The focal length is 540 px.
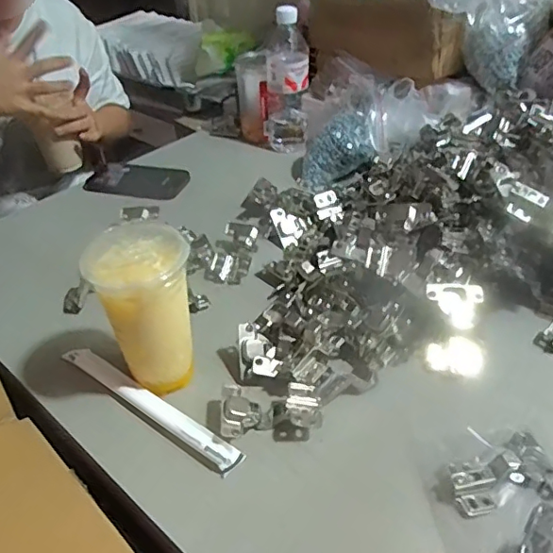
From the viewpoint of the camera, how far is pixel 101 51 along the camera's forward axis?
106.8 centimetres

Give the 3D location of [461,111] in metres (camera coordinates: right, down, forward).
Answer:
(0.273, -0.242, 0.813)

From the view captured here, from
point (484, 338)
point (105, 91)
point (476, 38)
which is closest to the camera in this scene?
point (484, 338)

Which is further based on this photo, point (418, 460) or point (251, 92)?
point (251, 92)

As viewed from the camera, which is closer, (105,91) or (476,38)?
(476,38)

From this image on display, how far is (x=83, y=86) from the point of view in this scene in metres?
0.896

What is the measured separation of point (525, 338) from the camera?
1.844 feet

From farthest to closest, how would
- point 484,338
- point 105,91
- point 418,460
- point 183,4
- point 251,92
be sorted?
point 183,4
point 105,91
point 251,92
point 484,338
point 418,460

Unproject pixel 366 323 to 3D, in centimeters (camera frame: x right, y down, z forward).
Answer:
(9.3, 4.8, 55.5)

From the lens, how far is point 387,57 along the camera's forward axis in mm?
866

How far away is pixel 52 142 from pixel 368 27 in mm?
542

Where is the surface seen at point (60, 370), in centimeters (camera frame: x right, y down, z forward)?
(-22.8, 9.9, 56.3)

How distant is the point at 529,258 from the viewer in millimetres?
588

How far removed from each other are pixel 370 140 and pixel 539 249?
0.321 metres

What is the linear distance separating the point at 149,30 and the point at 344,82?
2.255 feet

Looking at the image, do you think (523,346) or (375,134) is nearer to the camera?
(523,346)

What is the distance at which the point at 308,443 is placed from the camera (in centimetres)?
48.7

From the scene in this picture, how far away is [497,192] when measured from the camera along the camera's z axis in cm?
61.9

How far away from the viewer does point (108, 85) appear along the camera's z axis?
1.091 meters

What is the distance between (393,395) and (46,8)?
2.820 feet

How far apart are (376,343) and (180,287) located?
205 mm

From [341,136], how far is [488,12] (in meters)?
0.258

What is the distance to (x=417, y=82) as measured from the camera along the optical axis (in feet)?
2.725
